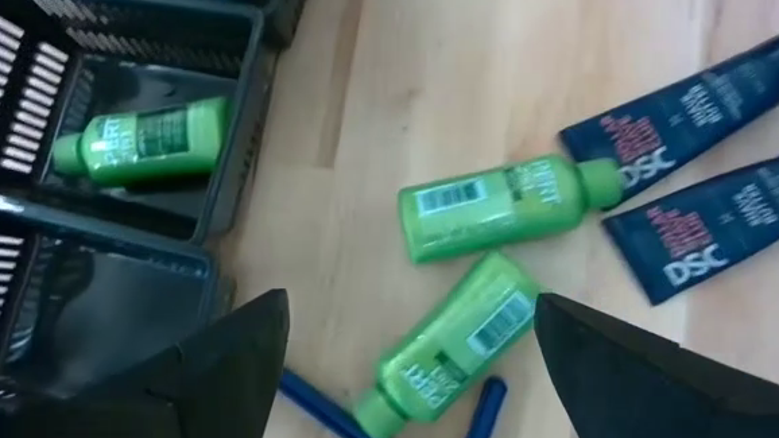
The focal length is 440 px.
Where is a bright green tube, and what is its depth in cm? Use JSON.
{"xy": [457, 344], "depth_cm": 19.0}
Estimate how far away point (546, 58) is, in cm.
23.7
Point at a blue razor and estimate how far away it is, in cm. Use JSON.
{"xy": [341, 418], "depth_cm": 21.3}
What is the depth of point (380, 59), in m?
0.251
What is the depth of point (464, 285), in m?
0.199
